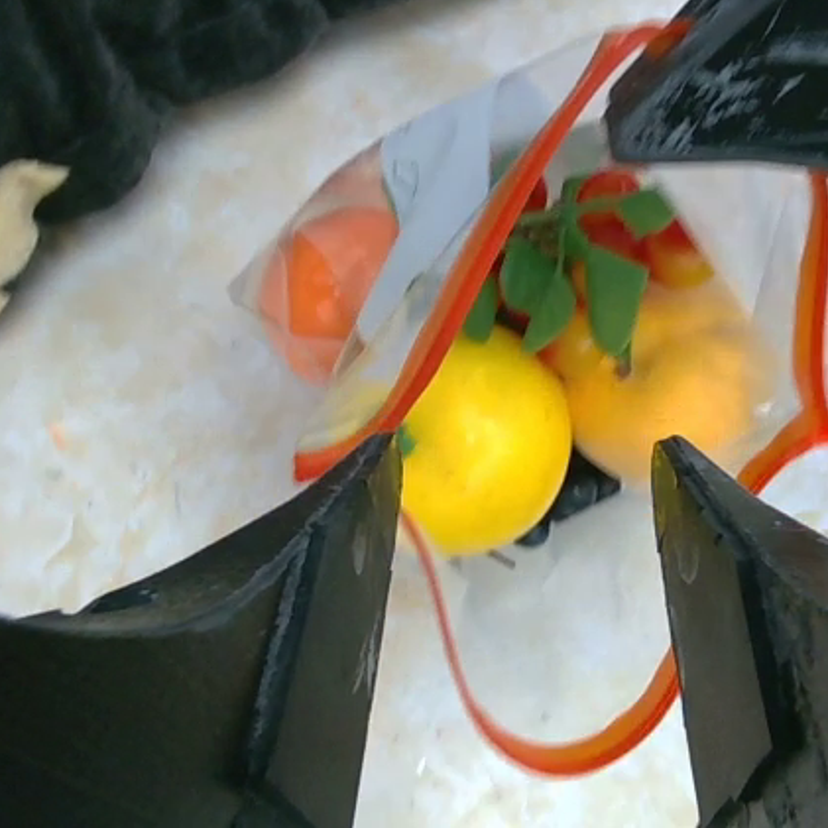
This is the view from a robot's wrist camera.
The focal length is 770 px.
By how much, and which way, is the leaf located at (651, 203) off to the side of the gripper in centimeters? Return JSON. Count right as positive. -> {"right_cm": 3.2}
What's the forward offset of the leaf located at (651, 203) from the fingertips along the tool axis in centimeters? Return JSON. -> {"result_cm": 8.2}
